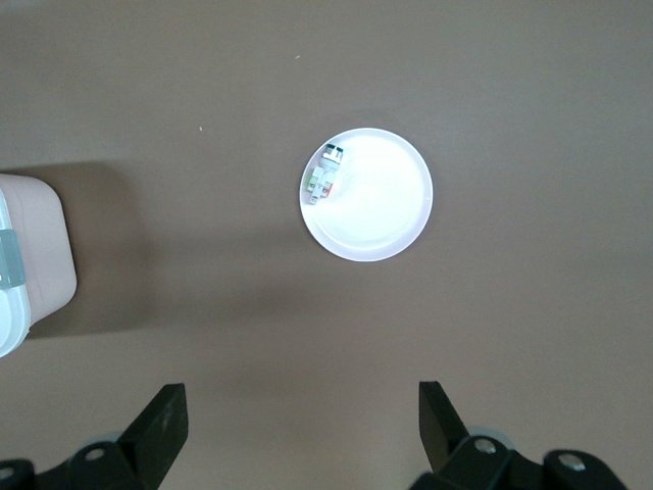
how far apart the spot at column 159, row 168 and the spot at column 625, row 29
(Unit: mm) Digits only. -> 663
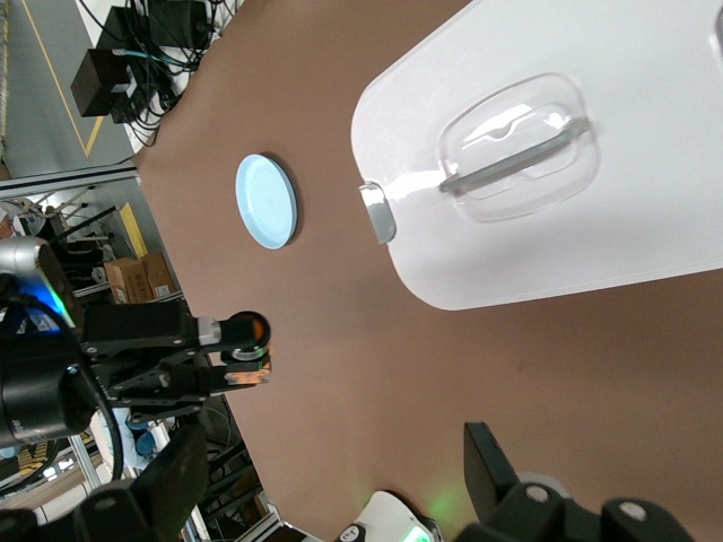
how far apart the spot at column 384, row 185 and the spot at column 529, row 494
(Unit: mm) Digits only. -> 361
